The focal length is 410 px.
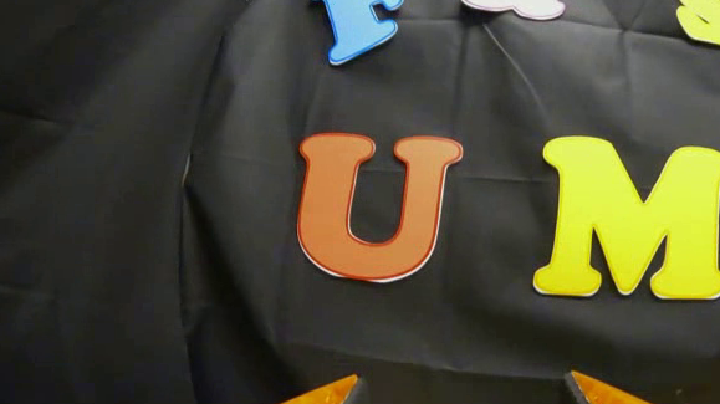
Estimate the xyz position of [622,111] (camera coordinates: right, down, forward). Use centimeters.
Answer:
(44.0, -18.9, 56.1)

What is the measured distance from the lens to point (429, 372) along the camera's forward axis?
1.907ft

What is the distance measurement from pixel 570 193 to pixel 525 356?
0.303 meters

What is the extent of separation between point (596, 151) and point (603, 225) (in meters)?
0.144

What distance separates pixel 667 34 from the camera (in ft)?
1.871

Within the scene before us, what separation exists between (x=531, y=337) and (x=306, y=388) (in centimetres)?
42.2

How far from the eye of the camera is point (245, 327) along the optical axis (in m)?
0.712

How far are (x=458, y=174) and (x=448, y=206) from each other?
6.5cm

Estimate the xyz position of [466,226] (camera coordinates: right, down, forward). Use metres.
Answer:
(0.169, 0.045, 0.613)

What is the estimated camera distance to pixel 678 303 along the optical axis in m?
0.448

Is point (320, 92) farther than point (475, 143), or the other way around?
point (320, 92)

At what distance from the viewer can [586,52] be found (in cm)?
62.0

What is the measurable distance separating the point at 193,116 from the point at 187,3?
30.6cm

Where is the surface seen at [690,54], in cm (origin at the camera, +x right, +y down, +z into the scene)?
(62.9, -36.2, 53.9)

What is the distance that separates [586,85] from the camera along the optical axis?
60.0 cm

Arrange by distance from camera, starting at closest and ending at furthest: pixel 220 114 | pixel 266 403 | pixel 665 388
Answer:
pixel 665 388, pixel 266 403, pixel 220 114

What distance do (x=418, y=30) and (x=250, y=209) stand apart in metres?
0.527

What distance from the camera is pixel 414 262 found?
62.8 centimetres

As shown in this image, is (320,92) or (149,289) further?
(320,92)

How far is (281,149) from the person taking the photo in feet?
2.536

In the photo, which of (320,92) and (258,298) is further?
(320,92)

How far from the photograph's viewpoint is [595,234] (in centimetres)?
52.9

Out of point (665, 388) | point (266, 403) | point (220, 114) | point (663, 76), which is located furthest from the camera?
point (220, 114)
